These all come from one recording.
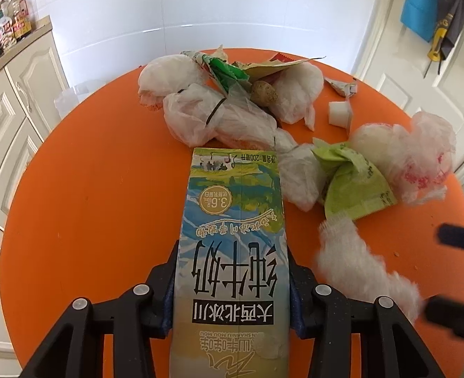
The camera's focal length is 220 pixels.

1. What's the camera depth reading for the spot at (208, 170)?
11.2 centimetres
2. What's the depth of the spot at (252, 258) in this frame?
8.6 centimetres
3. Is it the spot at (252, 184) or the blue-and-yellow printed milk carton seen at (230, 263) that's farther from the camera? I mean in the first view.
the spot at (252, 184)
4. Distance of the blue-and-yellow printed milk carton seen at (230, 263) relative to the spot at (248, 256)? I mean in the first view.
0.8 centimetres
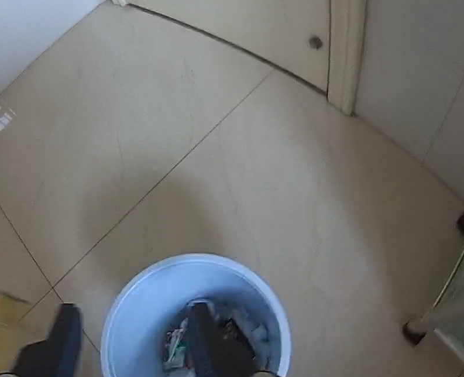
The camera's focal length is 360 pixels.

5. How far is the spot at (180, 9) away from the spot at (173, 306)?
92.1 centimetres
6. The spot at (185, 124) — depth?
94.3 centimetres
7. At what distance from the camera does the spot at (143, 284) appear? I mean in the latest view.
50.3 centimetres
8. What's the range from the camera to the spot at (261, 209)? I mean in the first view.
10.0 centimetres
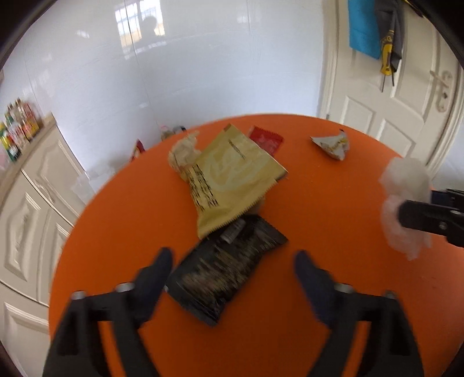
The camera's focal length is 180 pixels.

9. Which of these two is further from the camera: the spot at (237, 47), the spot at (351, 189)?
the spot at (237, 47)
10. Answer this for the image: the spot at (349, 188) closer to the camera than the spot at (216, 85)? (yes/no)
yes
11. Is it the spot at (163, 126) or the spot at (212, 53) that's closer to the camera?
the spot at (212, 53)
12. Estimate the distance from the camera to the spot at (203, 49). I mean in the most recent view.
59.0 centimetres
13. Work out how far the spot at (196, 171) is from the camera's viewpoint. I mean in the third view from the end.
11.1 centimetres
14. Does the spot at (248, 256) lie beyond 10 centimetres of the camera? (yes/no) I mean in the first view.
no
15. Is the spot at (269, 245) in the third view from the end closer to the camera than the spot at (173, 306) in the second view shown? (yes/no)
yes
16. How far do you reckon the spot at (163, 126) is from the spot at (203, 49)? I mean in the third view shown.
43.9 centimetres
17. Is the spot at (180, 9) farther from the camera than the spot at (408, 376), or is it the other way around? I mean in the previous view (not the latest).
the spot at (180, 9)
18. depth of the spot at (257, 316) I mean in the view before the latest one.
62.8 centimetres
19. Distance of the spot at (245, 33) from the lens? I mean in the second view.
96.3 centimetres
